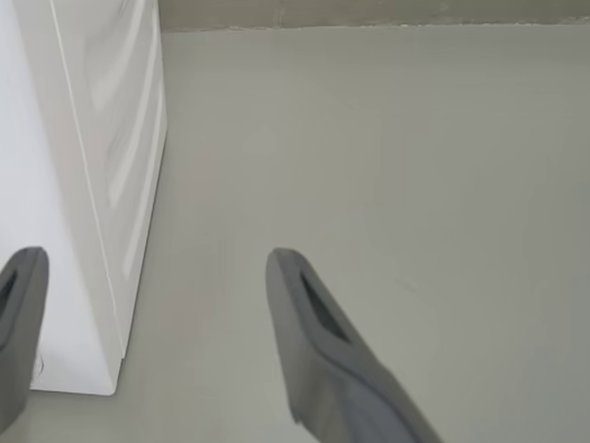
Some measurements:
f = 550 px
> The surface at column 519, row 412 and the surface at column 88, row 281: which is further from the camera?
The surface at column 519, row 412.
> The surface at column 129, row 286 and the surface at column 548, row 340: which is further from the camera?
The surface at column 548, row 340.
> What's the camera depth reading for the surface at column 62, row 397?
Roughly 50.0 centimeters.
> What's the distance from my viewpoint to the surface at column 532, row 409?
Roughly 56.7 centimeters.
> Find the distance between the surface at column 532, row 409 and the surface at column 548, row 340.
Roughly 8.6 centimeters.
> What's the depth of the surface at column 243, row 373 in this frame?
Roughly 55.2 centimeters.
